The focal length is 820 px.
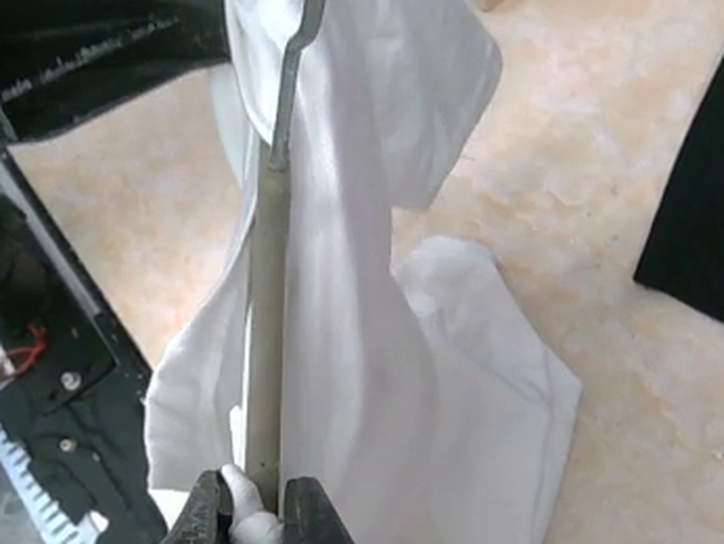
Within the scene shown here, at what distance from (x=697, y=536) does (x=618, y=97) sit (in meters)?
0.311

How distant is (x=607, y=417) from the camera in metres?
0.537

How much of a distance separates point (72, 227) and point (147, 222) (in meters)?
0.068

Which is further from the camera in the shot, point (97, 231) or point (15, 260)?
point (97, 231)

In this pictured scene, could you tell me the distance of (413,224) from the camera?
24.20 inches

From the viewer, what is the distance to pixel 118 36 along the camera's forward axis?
203 millimetres

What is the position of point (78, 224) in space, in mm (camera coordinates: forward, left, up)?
(670, 235, 39)

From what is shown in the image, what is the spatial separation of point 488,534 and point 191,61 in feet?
1.270

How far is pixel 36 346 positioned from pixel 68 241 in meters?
0.096

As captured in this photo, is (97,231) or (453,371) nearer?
(453,371)

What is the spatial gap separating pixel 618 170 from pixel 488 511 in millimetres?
256

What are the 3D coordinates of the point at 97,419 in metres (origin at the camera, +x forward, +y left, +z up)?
(0.593, 0.199, -0.110)

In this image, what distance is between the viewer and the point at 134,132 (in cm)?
69.4

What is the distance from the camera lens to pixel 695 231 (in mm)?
565

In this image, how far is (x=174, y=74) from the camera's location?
224 mm

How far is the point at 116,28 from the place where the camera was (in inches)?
7.92

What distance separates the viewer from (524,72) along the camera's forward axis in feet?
2.118

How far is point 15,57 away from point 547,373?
423 mm

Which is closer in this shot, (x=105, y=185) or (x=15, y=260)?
(x=15, y=260)

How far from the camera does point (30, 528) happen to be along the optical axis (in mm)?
569

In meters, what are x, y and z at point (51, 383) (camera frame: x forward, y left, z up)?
(0.609, 0.240, -0.085)
